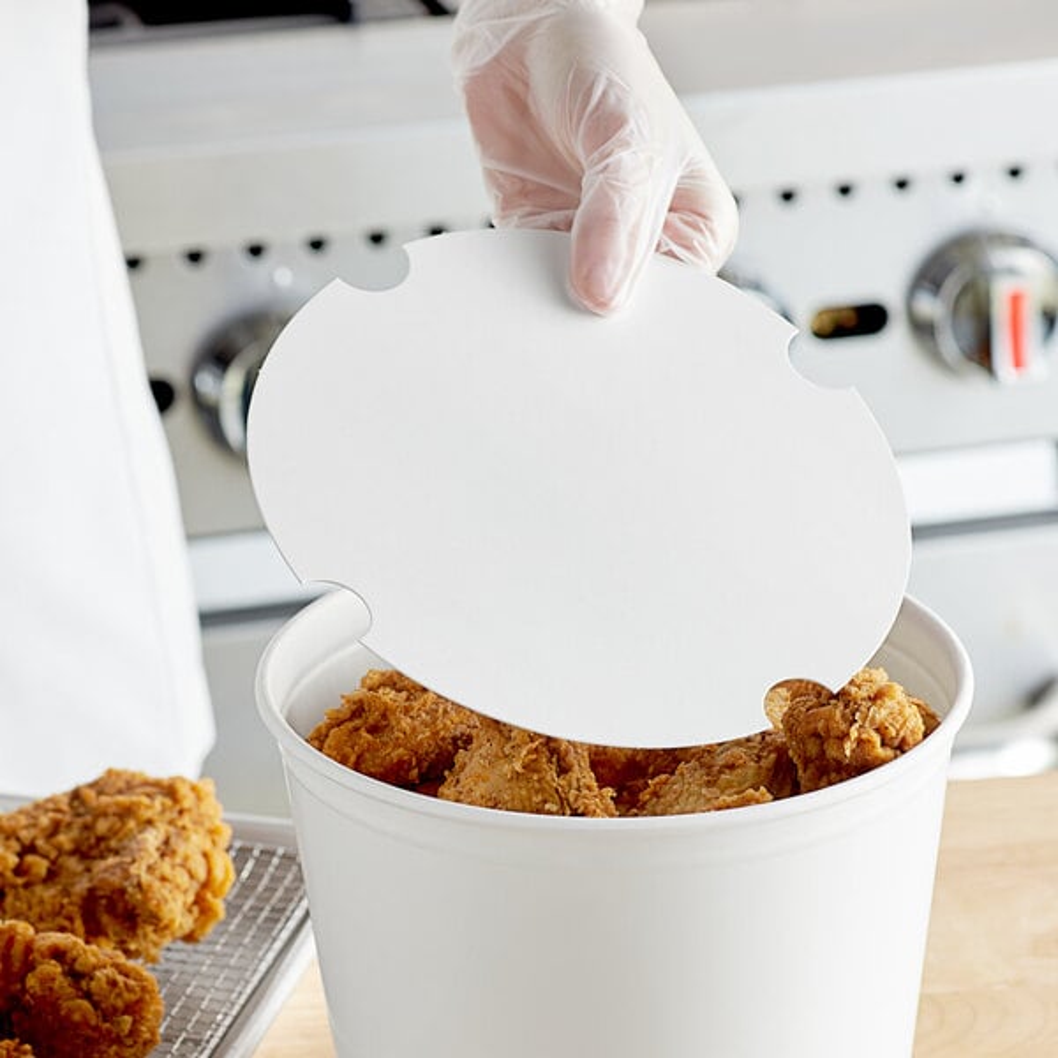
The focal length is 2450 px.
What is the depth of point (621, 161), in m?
0.880
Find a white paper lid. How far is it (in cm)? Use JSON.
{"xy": [577, 491], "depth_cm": 73.6}
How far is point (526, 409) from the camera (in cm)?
74.5
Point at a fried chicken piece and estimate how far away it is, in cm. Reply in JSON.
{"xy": [526, 774], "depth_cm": 73.7}
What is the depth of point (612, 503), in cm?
73.5
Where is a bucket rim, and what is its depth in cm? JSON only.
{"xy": [551, 822], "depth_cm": 67.8}
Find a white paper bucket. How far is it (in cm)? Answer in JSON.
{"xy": [612, 894], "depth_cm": 69.2}
